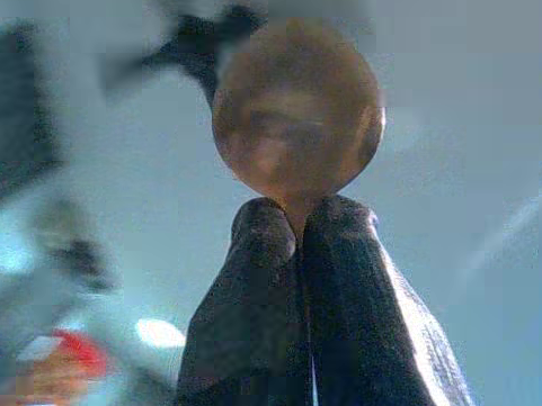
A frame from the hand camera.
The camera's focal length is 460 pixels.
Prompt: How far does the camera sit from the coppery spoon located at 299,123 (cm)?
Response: 10.0

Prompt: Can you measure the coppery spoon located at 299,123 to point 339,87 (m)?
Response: 0.012

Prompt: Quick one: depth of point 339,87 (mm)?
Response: 98

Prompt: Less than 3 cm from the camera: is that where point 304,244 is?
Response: No

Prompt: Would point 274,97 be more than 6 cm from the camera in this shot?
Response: Yes

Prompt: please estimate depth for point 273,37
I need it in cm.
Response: 9.6

